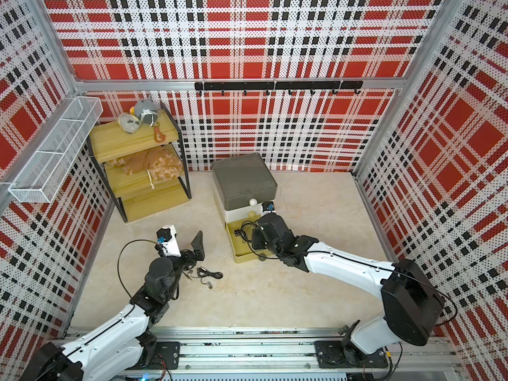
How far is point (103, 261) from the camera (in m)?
0.952
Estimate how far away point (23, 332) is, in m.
0.695
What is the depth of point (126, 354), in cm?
58.7
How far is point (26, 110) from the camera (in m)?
0.713
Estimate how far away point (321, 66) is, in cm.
88.8
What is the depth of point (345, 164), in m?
1.244
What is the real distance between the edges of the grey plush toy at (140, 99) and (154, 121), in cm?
9.0
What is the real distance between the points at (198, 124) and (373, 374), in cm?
104.5
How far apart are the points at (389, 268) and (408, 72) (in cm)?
77.4
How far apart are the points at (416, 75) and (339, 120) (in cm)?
28.2
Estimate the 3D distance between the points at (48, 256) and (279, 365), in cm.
78.4
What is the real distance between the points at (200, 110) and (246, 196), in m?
0.408
